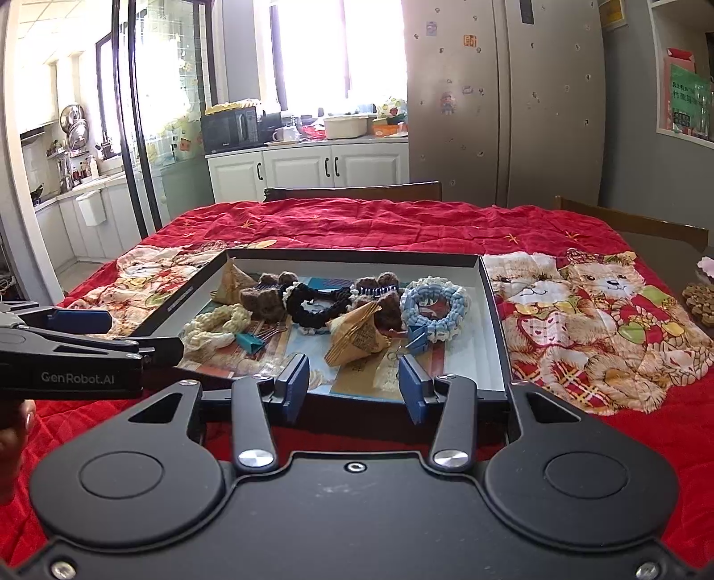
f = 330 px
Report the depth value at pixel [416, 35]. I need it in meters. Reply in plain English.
The depth of pixel [416, 35] is 1.084 meters.

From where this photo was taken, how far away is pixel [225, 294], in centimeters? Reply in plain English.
The z-distance from the camera to pixel [225, 294] is 33.9 centimeters.

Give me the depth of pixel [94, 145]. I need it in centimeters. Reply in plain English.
Pixel [94, 145] appears at a camera distance of 266.8 centimeters.

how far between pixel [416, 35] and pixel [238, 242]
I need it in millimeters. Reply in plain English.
Going straight from pixel [416, 35] to pixel [238, 242] covers 1183 millimeters.

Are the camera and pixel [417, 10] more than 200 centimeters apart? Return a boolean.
False

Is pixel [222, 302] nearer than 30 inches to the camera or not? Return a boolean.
True

